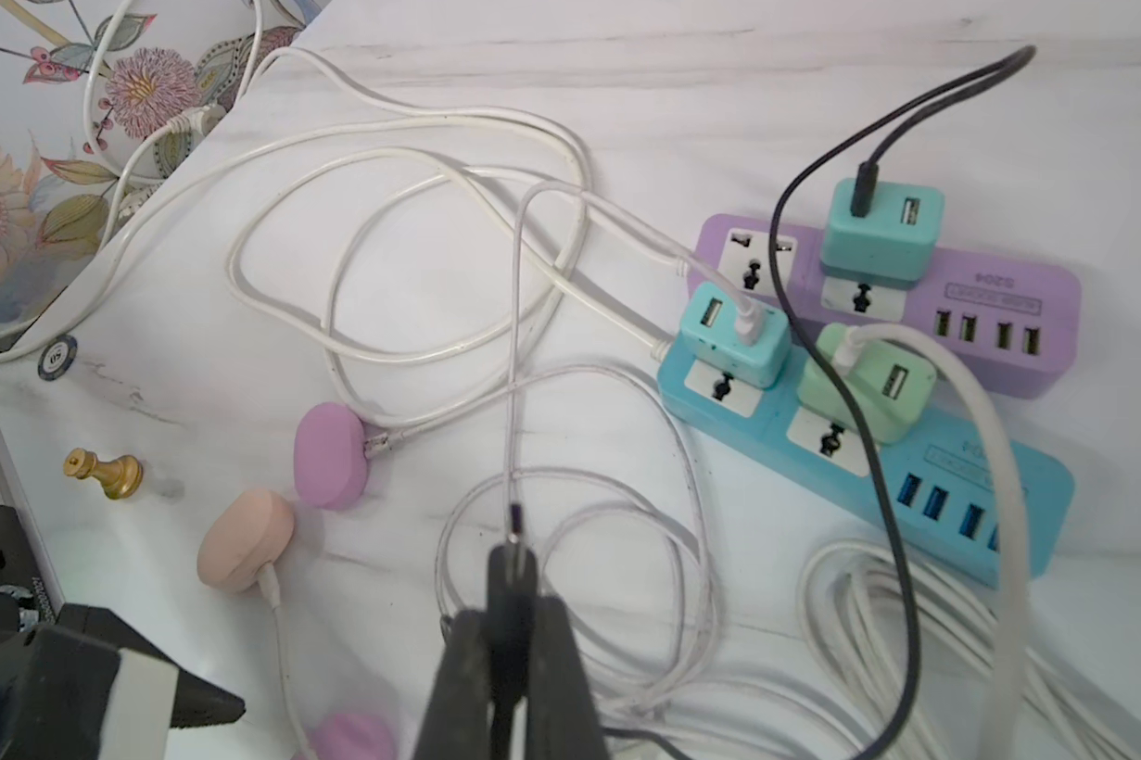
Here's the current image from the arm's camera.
Q: Judging by the image, how wide do you think the peach case is in inches? Reply in plain English.
A: My estimate is 1.7 inches.
Q: What's the z-distance of the teal adapter from the camera in inches? Reply in plain English.
A: That's 10.2 inches.
Q: Which lies at a shorter distance from the camera: the blue power strip or the peach case? Reply in plain English.
A: Going with the blue power strip.
